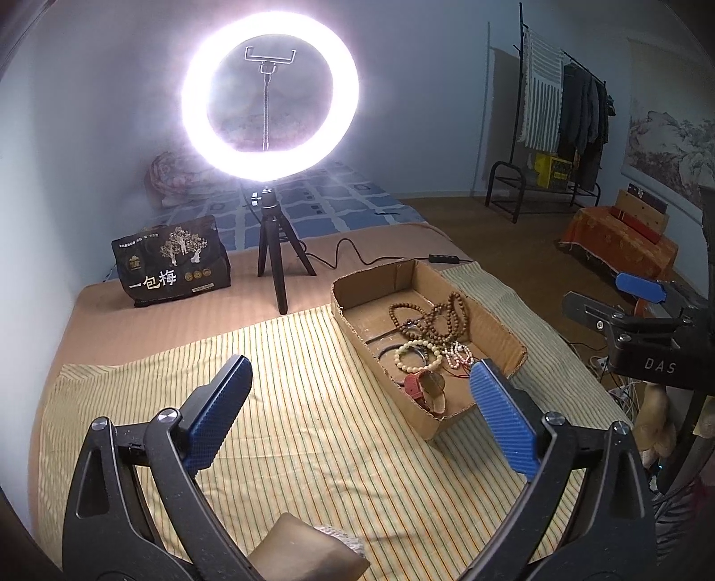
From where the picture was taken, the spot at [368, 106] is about 59.2 inches away.
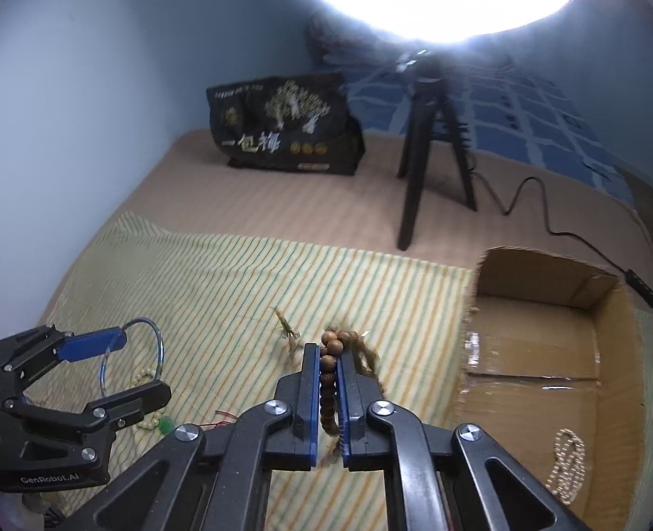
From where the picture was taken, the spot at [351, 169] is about 15.3 inches away.
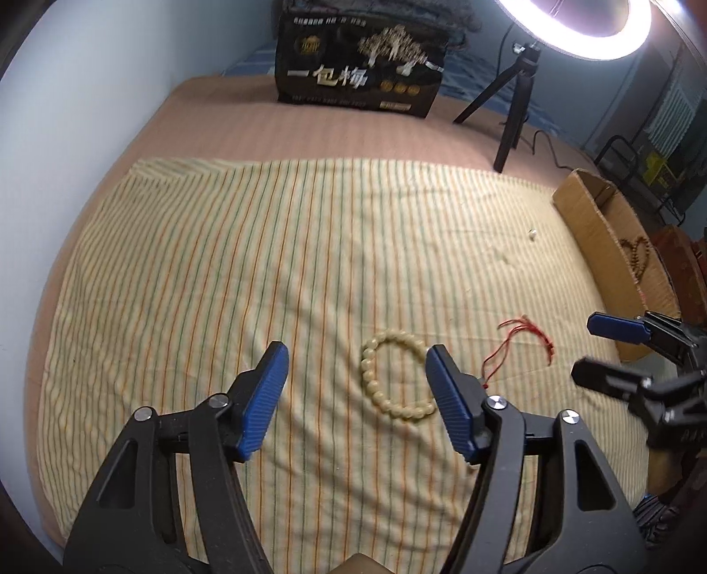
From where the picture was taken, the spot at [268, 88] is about 14.3 inches away.
